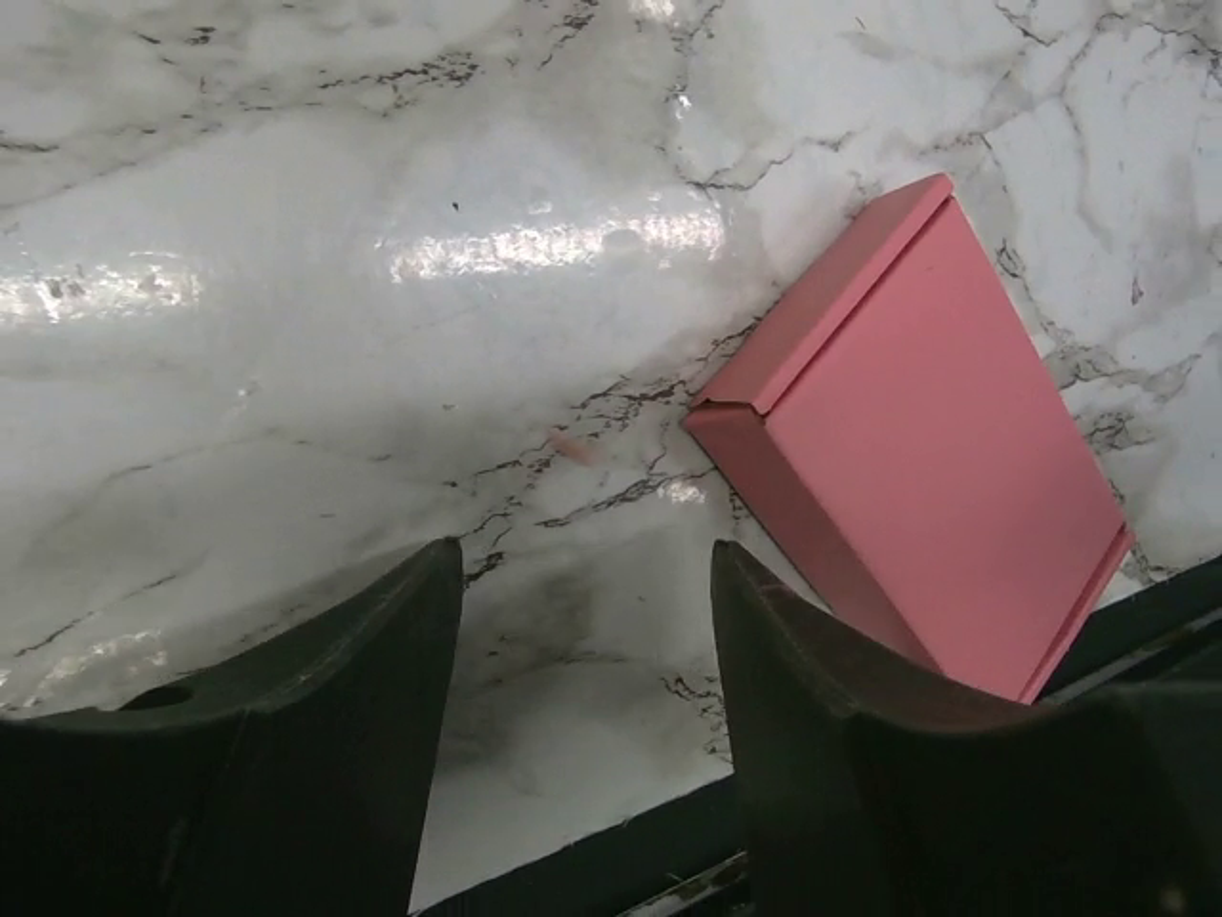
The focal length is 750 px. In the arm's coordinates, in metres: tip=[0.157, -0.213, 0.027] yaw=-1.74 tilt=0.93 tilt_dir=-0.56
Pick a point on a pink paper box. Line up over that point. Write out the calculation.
Pink paper box: at (888, 425)
Going straight down, the gripper lands at: (550, 549)
Error right in the image ≈ 0.074 m
Error up in the image ≈ 0.027 m
Image right, in the arm's axes = (cos(yaw), sin(yaw)) = (cos(-1.74), sin(-1.74)) = (-0.168, -0.986)
Image up, in the arm's axes = (-sin(yaw), cos(yaw)) = (0.986, -0.168)
Move = error right · image right + error up · image up = 0.074 · (-0.168, -0.986) + 0.027 · (0.986, -0.168) = (0.014, -0.077) m
New position = tip + move = (0.157, -0.213) + (0.014, -0.077) = (0.171, -0.290) m
Distance to move = √(0.014² + (-0.077)²) = 0.078 m
Lined up to begin with (within 0.02 m)? 0.078 ≥ 0.02, so no
